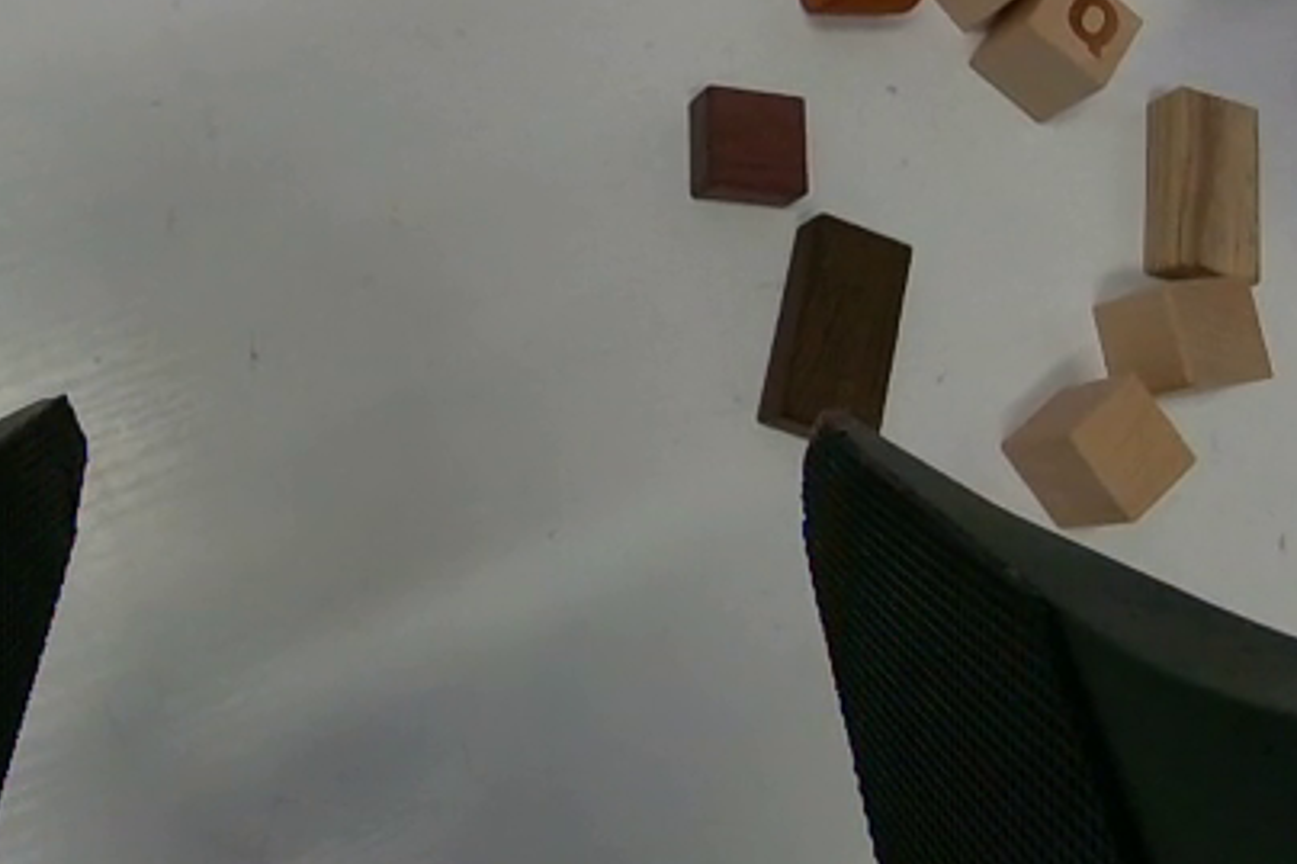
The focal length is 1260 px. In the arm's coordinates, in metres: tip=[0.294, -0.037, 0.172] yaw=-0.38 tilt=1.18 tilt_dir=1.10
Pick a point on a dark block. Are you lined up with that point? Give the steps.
Dark block: pixel (749, 139)
Where the gripper would land if lowered straight down: (309, 542)
Offset right in the picture ≈ 0.113 m
Offset up in the picture ≈ 0.112 m
Picture right, in the arm's axes = (cos(yaw), sin(yaw)) = (cos(-0.38), sin(-0.38)) = (0.929, -0.371)
Picture up, in the arm's axes = (-sin(yaw), cos(yaw)) = (0.371, 0.929)
Move = offset right × picture right + offset up × picture up = 0.113 × (0.929, -0.371) + 0.112 × (0.371, 0.929) = (0.147, 0.062) m
Goal = tip + move = (0.294, -0.037) + (0.147, 0.062) = (0.441, 0.025) m
Length of the move = √(0.147² + 0.062²) = 0.160 m
Lined up (within 0.02 m)? 0.160 ≥ 0.02, so no
